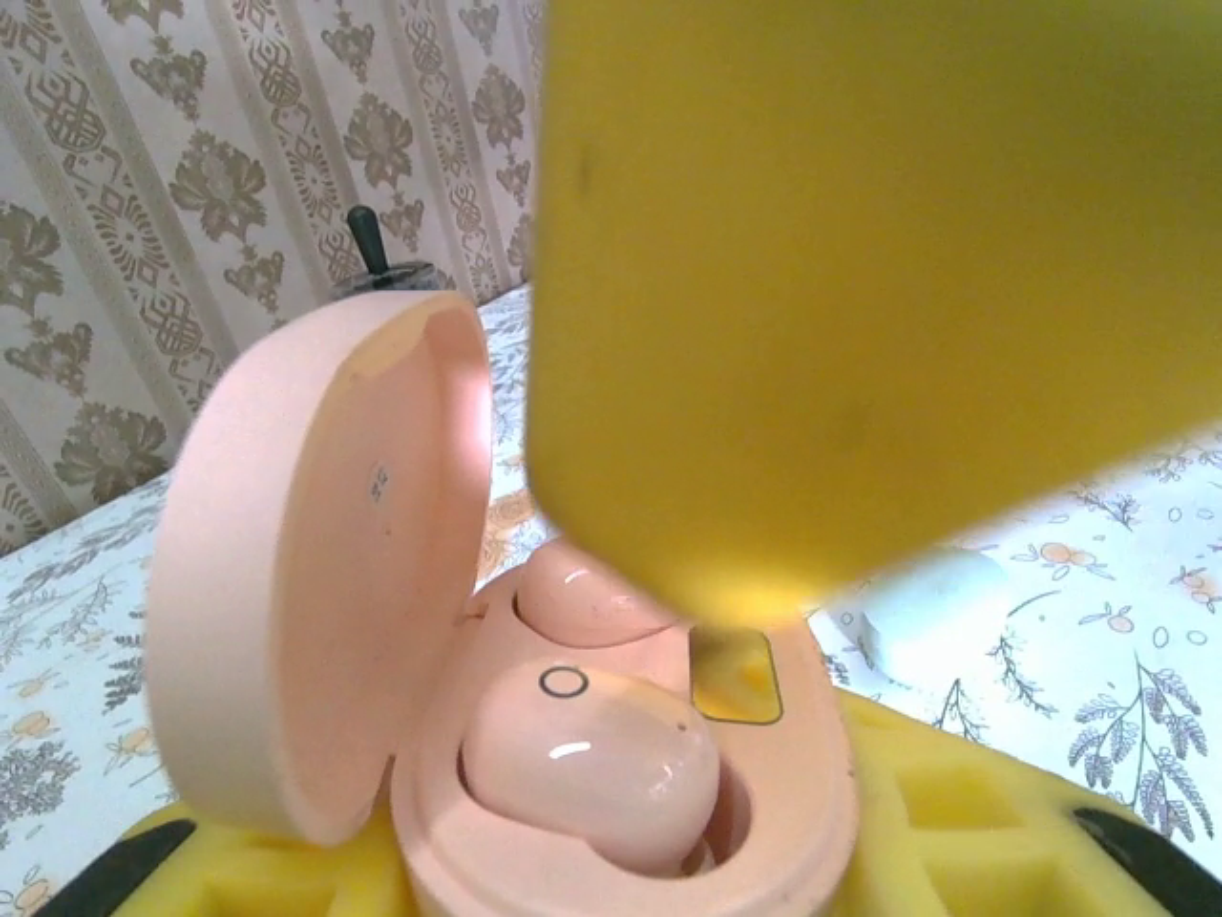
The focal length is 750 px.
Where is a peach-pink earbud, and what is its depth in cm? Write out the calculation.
Position in the image: (583, 753)
Opposite edges: (477, 706), (713, 809)
Span in the image = sqrt((713 - 477)^2 + (809 - 706)^2) = 257 px
True span: about 2.0 cm
Depth = focal length * true span / span in the image = 750 * 2.0 / 257 = 5.8 cm
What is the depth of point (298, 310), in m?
0.580
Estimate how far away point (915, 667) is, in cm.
26.3
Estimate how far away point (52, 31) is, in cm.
42.8
